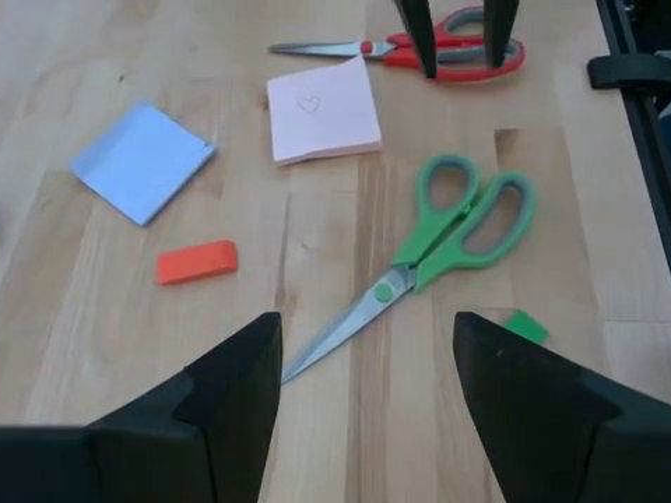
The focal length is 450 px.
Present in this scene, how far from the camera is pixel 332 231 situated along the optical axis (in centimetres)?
29.3

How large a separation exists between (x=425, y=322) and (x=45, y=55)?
395 mm

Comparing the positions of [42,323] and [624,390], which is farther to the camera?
[42,323]

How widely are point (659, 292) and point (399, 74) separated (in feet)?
0.745

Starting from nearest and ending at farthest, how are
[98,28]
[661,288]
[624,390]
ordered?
[624,390] < [661,288] < [98,28]

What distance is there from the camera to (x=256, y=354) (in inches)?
3.24

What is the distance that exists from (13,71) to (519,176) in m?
0.421

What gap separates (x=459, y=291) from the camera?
0.268 metres

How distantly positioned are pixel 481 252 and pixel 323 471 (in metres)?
0.155

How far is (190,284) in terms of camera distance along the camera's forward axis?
11.19 inches

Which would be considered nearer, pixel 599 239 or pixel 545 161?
pixel 599 239

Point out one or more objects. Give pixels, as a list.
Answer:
- red scissors [439,41]

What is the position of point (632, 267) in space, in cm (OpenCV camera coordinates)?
(17.5, 0.9, 26.7)

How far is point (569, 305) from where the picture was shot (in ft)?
0.853

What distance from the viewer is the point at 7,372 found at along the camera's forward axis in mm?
267

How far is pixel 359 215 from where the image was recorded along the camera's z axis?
0.971ft

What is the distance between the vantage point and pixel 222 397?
0.066 metres

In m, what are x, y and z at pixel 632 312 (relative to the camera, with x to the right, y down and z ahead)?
(0.167, 0.034, 0.255)
